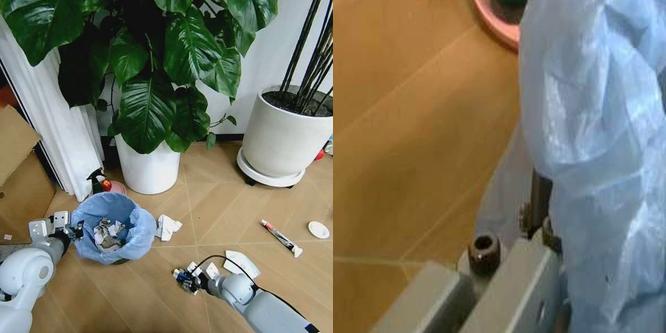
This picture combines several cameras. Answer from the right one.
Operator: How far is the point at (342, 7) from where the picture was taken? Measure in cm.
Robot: The camera is 52.5cm from the point at (342, 7).
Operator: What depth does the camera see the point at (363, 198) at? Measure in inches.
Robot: It's about 17.4in away.
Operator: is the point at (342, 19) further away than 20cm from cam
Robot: Yep
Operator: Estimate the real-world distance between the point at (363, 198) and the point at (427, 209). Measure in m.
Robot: Approximately 0.072m.
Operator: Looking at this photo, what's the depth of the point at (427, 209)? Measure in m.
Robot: Roughly 0.435m from the viewpoint.
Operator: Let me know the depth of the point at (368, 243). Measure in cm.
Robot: Close to 42.6cm.
